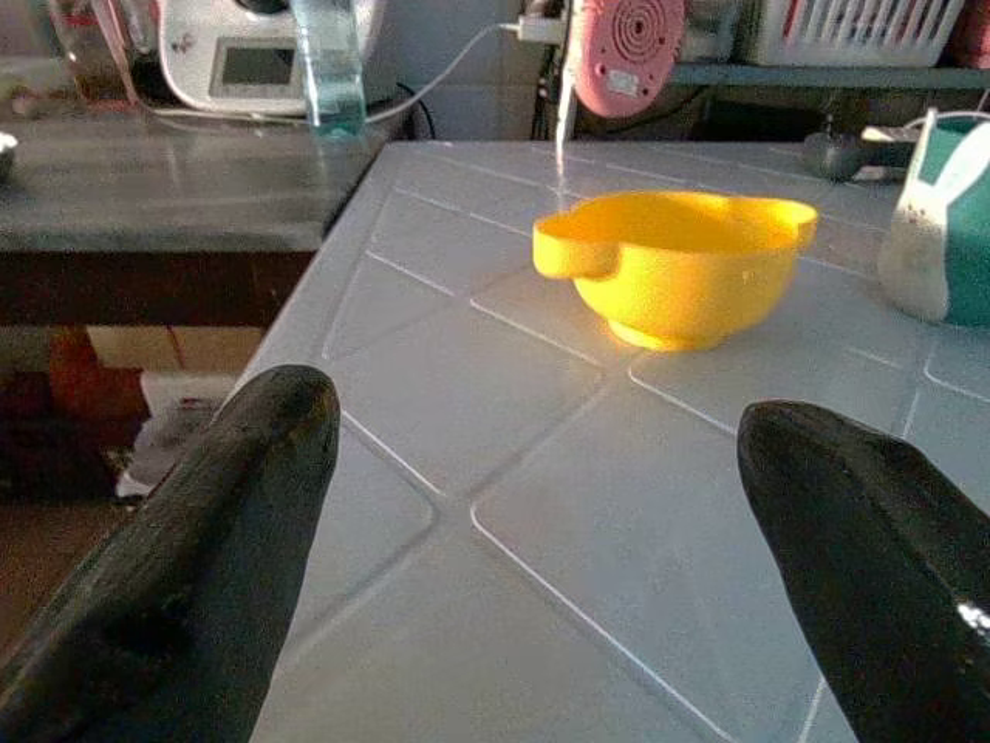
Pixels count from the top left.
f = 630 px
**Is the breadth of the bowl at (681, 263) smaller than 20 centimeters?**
yes

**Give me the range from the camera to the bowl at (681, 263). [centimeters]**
From where the picture was taken, the bowl at (681, 263) is about 24.9 centimeters away.

